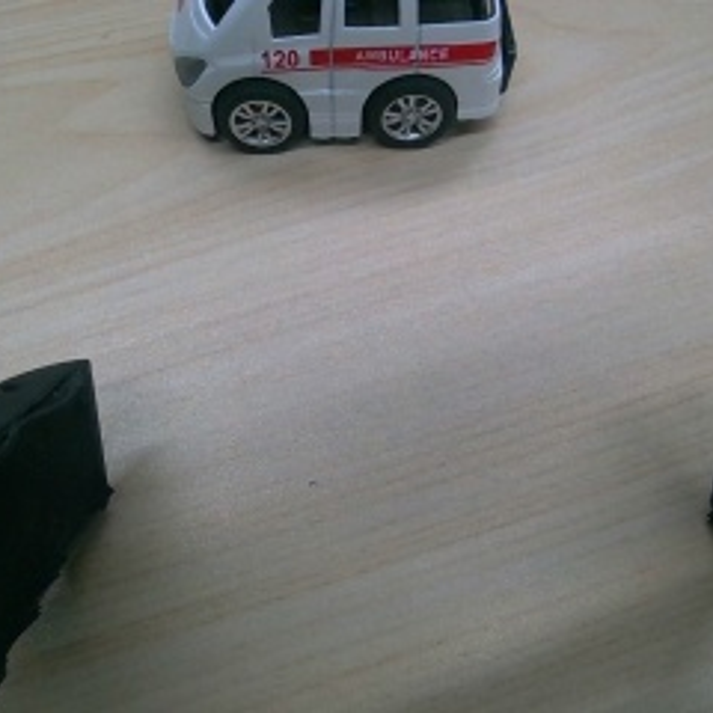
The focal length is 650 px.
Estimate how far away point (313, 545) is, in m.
0.094
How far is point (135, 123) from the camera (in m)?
0.131
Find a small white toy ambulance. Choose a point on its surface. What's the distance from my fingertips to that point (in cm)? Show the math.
Where the fingertips would meet: pixel (405, 399), depth ≈ 11.4 cm
Small white toy ambulance: pixel (295, 66), depth ≈ 11.1 cm
Forward = object depth − fingertip depth = 11.1 − 11.4 = -0.3 cm
Right of the fingertips ≈ -1.9 cm
Down from the fingertips ≈ -5.8 cm
Straight-line distance = √(forward² + right² + down²) = √((-0.3)² + (-1.9)² + (-5.8)²) = 6.1 cm
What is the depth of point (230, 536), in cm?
9.4
